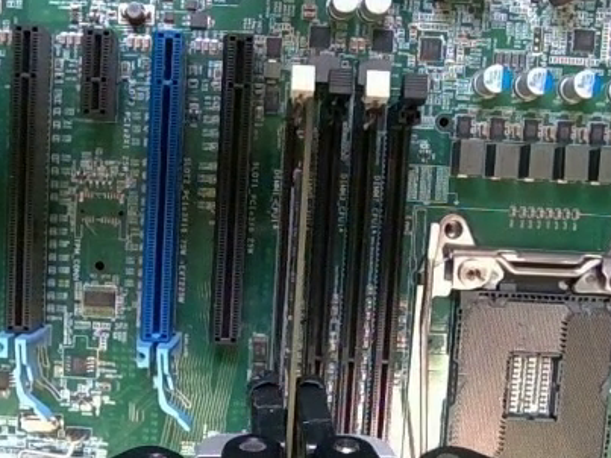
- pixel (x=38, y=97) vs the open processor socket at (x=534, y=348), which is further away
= open processor socket at (x=534, y=348)
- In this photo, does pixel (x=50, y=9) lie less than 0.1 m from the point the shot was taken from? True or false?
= false
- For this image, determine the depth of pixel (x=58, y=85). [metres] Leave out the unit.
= 0.173
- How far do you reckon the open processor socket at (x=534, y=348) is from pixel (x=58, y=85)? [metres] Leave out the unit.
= 0.166
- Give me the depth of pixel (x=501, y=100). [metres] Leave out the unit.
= 0.187
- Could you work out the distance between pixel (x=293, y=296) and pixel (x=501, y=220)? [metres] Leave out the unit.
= 0.068
